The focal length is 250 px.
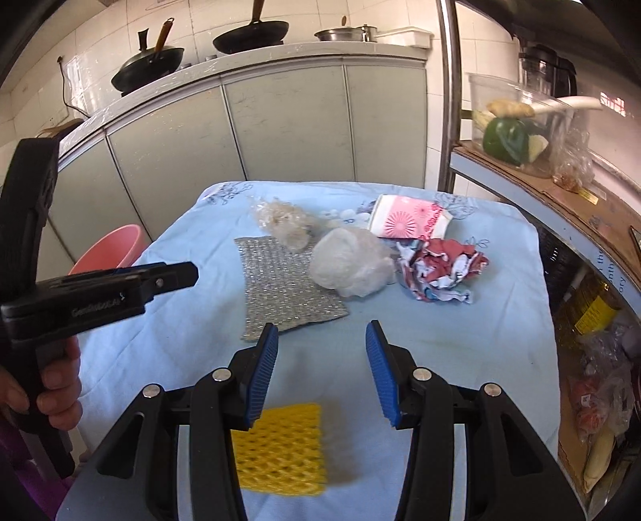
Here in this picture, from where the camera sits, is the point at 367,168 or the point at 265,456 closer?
the point at 265,456

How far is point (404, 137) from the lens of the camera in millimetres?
873

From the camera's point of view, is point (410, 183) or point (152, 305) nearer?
point (152, 305)

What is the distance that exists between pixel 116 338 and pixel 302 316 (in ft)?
0.729

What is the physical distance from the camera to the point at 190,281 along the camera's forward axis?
0.524 ft

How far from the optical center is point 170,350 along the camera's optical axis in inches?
7.41

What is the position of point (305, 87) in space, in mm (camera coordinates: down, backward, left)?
(-561, -631, 50)

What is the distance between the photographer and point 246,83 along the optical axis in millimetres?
559

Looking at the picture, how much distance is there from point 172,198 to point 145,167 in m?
0.145

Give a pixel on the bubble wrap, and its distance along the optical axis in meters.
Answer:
(285, 289), 0.222 meters

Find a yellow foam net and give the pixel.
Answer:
[281,449]

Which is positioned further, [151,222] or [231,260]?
[151,222]

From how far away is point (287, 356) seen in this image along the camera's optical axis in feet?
0.588

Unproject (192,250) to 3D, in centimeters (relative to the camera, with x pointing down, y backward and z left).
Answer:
(-1.9, -30.1, 17.4)

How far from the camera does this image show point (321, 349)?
0.181 meters

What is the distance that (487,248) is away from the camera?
0.226 metres

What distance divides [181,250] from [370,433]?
12.41 inches

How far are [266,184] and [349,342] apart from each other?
0.298m

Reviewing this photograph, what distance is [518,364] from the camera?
5.28 inches
